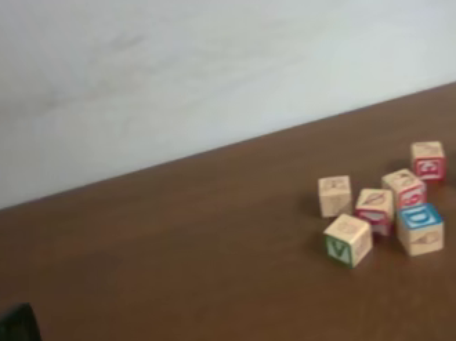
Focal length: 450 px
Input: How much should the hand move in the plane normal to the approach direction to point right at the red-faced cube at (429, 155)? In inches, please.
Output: right by 6.8 inches and down by 4.8 inches
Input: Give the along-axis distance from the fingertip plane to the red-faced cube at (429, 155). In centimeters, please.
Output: 35.0 centimeters
